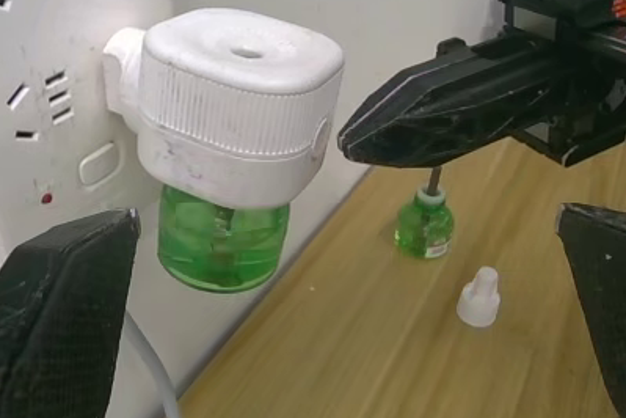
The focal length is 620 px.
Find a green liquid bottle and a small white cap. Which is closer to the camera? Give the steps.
Green liquid bottle: at (218, 247), depth: about 18.7 cm
Small white cap: at (479, 296), depth: about 42.6 cm
Compare the depths: 18.7 < 42.6
Closer: green liquid bottle
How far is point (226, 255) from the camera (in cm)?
18.9
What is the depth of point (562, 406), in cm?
38.5
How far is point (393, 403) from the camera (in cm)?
38.8
